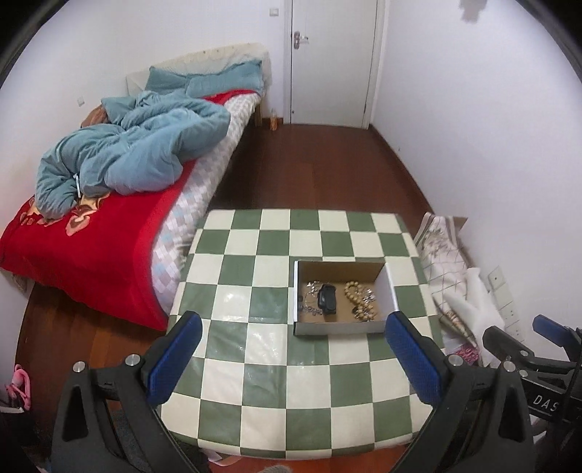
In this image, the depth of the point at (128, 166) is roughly 508 mm.
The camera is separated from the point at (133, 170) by 509 mm.
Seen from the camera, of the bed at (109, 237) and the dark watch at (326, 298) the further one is the bed.
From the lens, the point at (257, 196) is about 1351 mm away.
